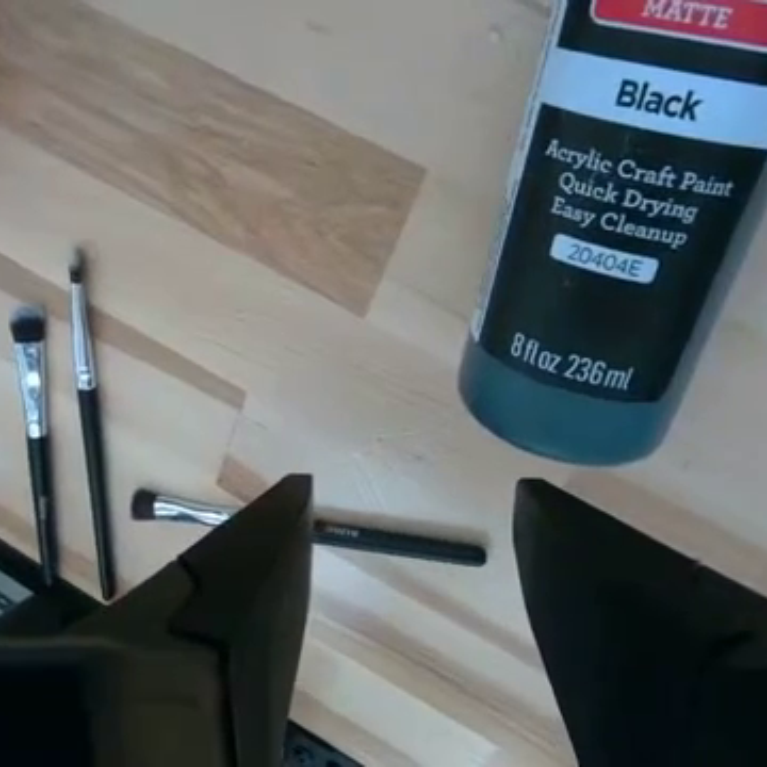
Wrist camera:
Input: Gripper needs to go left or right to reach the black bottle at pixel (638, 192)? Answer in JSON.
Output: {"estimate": "right"}
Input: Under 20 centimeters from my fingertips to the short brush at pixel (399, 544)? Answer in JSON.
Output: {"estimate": true}
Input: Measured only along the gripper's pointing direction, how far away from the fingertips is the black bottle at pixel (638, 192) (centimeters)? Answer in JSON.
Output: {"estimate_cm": 2.7}
